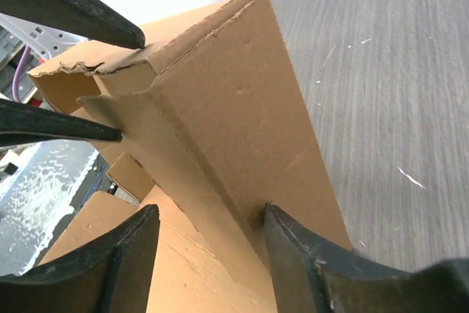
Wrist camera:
Q: how far are the fingertips from the cardboard seen at x=205, y=103 in centimetres? Reply in plain English.
I estimate 5.7 centimetres.
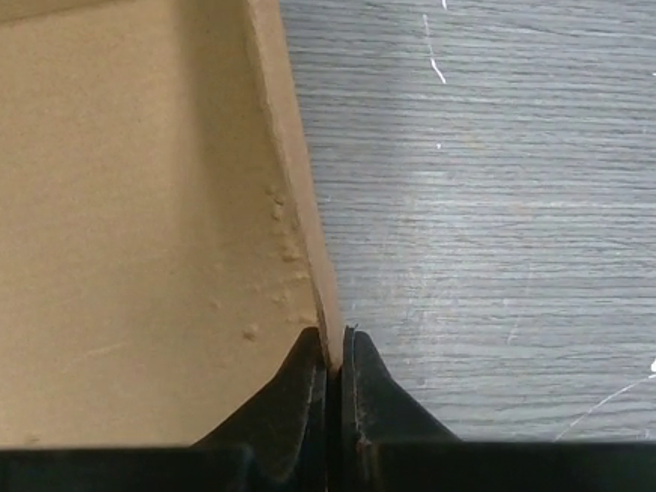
Q: how far are the fingertips from the cardboard seen at x=100, y=265 in centimetres? Reply in plain English.
I estimate 7.0 centimetres.
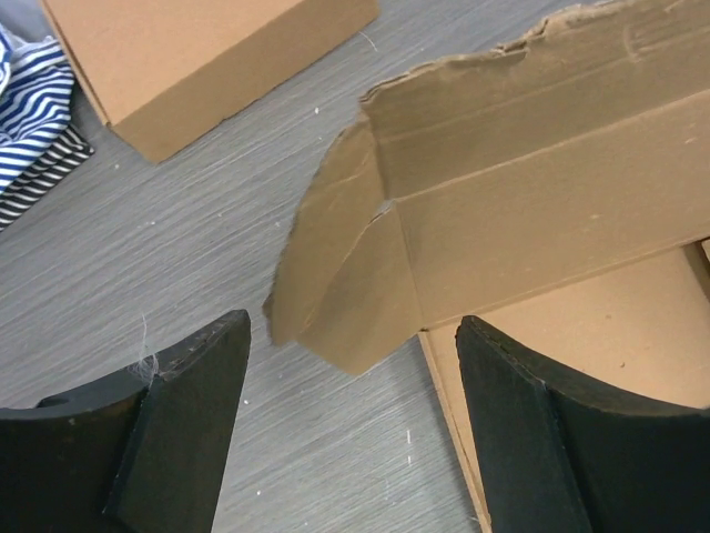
Q: how far are the fingertips from the cloth seen at x=70, y=150 in centimetres? Reply in plain English.
I estimate 39.6 centimetres.
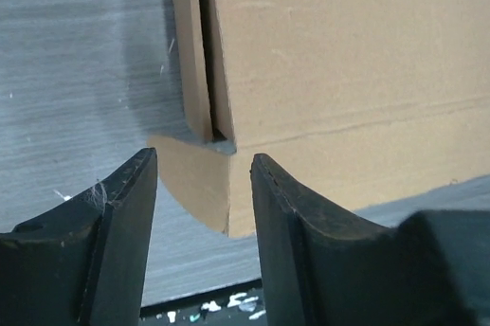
Q: how far are the fingertips from the cardboard seen at x=350, y=4 in centimetres? Reply in plain English.
I estimate 11.1 centimetres.
